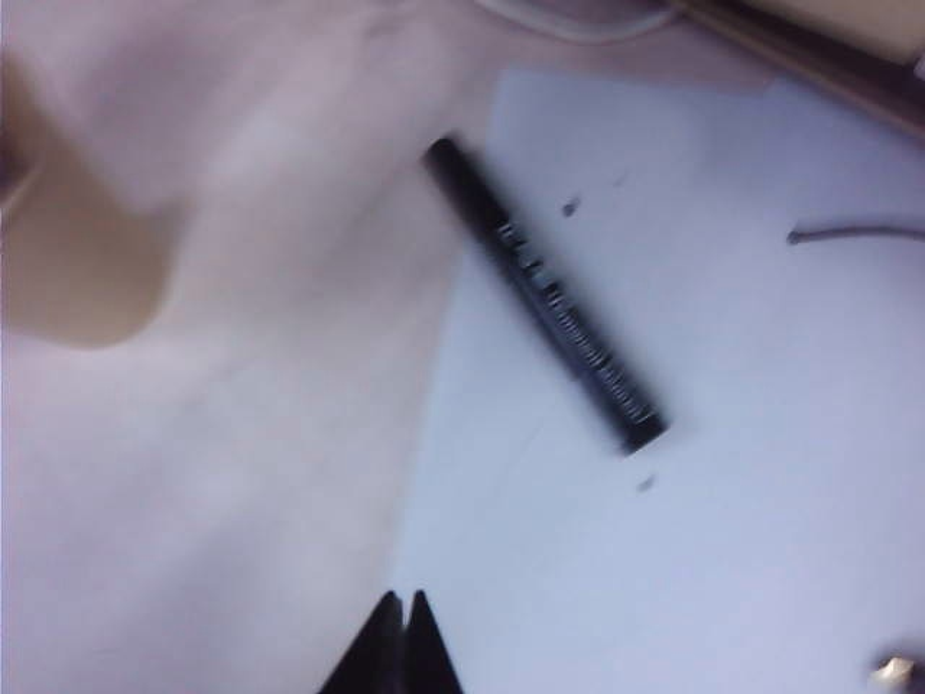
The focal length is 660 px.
### Set the gripper width for the marker at (544,292): how wide is it? Tell me briefly.
My estimate is 1.7 centimeters.

### Find the depth of the marker at (544,292). Tell me briefly.
Approximately 23.5 centimeters.

